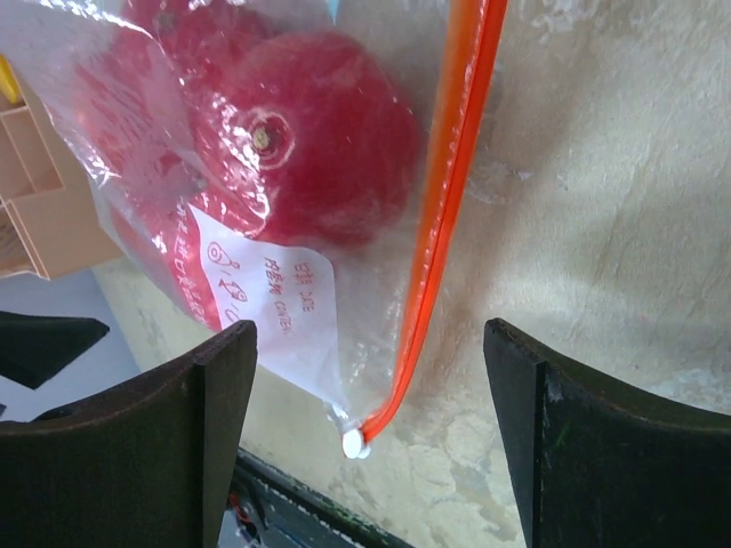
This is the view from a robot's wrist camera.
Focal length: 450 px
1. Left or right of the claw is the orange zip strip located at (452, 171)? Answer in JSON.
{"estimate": "right"}
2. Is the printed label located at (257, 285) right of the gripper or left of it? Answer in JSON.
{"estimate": "left"}
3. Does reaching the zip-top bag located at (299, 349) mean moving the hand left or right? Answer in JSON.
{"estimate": "left"}
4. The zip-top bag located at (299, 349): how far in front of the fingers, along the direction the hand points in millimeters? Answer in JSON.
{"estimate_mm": 17}
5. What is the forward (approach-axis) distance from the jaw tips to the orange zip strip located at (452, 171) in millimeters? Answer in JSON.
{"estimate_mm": 26}
